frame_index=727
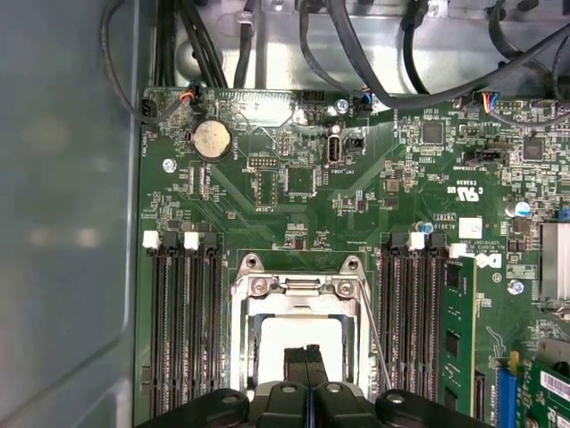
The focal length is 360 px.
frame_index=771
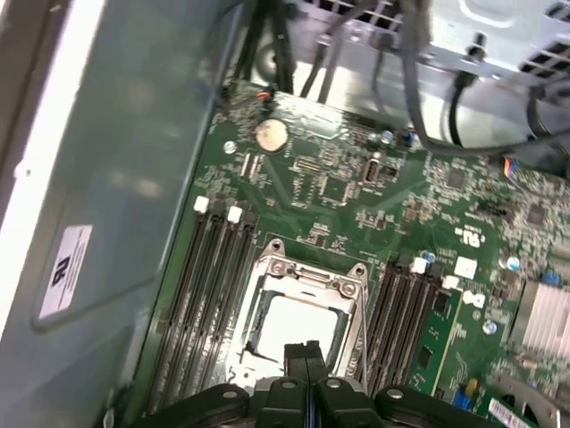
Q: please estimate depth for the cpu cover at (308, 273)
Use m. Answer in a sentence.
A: The camera sees the cpu cover at (308, 273) at a depth of 0.221 m.
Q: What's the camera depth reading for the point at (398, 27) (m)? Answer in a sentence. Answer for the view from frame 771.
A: The distance from the camera to the point at (398, 27) is 0.230 m.
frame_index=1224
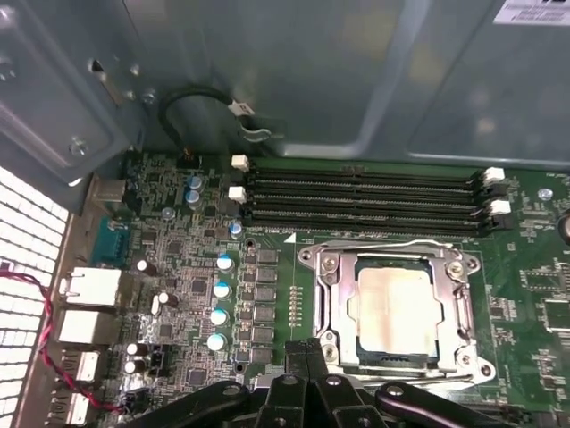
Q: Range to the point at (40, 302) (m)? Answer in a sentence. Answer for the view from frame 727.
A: The camera is separated from the point at (40, 302) by 0.118 m.
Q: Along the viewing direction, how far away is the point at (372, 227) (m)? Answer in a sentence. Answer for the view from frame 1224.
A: The distance between the lens and the point at (372, 227) is 0.205 m.
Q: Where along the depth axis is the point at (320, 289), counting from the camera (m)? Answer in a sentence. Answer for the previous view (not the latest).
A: The point at (320, 289) lies at roughly 0.219 m from the camera.
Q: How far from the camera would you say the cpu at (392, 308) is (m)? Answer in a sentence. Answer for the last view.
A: Seen from the camera, the cpu at (392, 308) lies at a depth of 0.183 m.
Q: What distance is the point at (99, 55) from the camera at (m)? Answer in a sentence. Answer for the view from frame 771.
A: The distance between the lens and the point at (99, 55) is 0.101 m.
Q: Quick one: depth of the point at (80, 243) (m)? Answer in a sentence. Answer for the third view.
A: The point at (80, 243) is at a depth of 0.175 m.
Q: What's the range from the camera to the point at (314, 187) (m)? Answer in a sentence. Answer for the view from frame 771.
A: The camera depth at the point at (314, 187) is 0.228 m.
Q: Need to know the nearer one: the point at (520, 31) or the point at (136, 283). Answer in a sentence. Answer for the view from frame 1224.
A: Measured from the camera, the closer of the point at (520, 31) and the point at (136, 283) is the point at (520, 31).
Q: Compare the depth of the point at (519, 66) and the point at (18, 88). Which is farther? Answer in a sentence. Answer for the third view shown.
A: Checking the point at (519, 66) against the point at (18, 88), the farther from the camera turns out to be the point at (519, 66).
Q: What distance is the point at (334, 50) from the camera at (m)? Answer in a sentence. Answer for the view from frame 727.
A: The range from the camera to the point at (334, 50) is 0.213 m.
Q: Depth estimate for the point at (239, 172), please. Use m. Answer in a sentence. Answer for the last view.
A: The point at (239, 172) lies at roughly 0.200 m from the camera.
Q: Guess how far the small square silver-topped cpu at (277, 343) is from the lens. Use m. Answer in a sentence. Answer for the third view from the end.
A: The distance from the camera to the small square silver-topped cpu at (277, 343) is 0.185 m.
